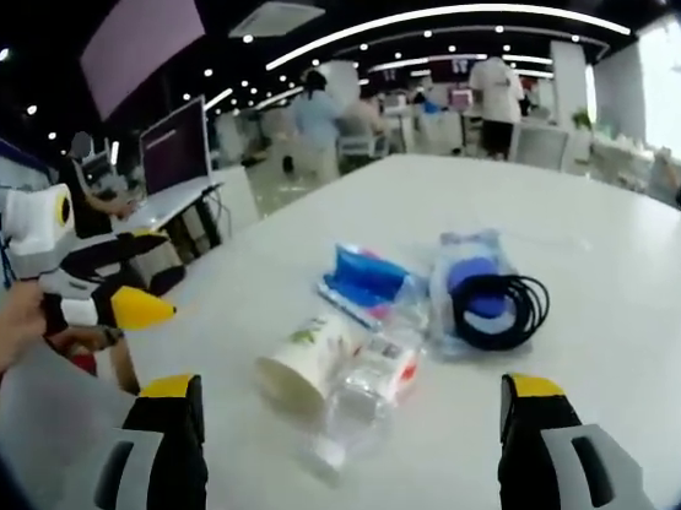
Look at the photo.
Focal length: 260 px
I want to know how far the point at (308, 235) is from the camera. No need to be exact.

The depth is 53 centimeters.

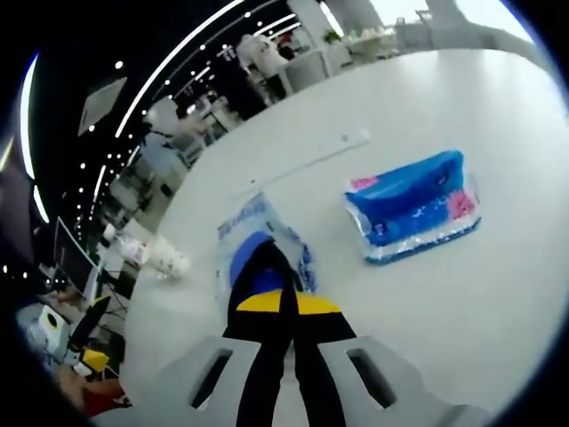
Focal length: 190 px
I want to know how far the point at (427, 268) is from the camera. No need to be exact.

The depth is 12 centimeters.

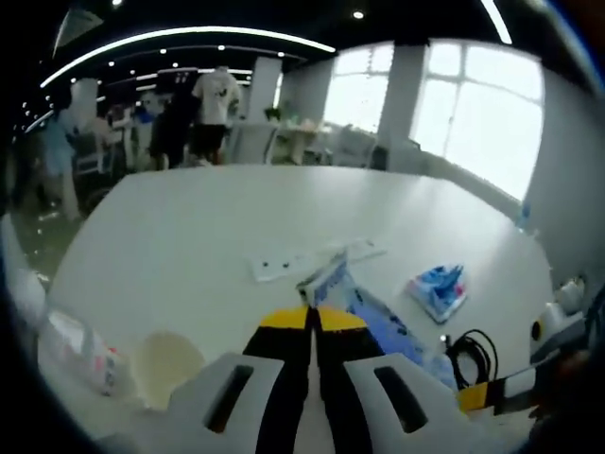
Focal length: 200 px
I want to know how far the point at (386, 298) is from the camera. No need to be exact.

The depth is 29 centimeters.

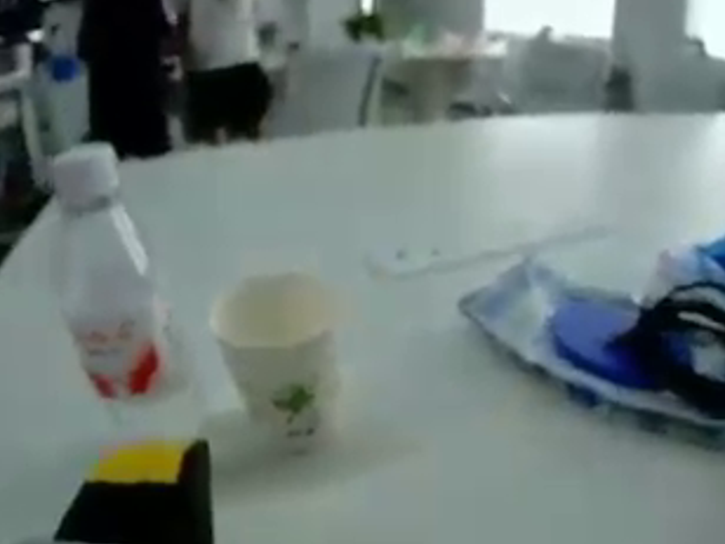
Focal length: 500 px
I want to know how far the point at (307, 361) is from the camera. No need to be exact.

The depth is 24 centimeters.

